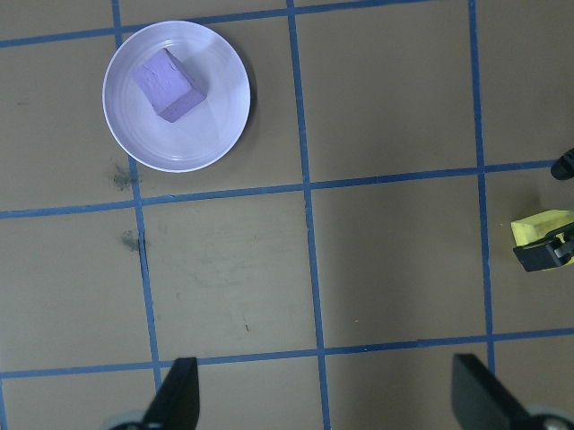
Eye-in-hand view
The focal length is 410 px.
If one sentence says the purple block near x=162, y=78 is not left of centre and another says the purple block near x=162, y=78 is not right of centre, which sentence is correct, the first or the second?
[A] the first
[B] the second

B

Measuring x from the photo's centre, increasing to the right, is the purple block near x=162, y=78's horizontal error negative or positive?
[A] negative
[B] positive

A

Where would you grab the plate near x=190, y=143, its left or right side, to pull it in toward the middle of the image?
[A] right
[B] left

A

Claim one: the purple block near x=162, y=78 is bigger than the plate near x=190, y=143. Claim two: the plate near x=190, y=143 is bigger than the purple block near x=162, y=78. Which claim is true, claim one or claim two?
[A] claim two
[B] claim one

A

